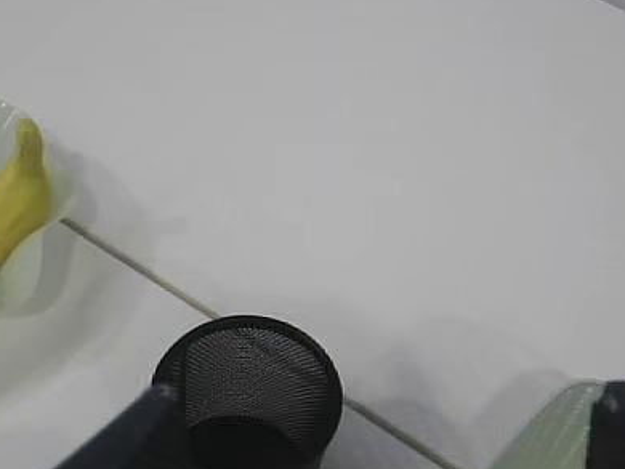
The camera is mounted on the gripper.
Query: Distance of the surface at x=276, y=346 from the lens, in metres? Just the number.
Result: 0.387
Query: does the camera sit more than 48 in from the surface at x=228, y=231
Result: Nope
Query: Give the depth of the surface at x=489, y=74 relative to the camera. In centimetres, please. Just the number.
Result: 70.4
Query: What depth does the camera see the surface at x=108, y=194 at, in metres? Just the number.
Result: 0.554
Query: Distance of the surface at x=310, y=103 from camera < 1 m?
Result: Yep
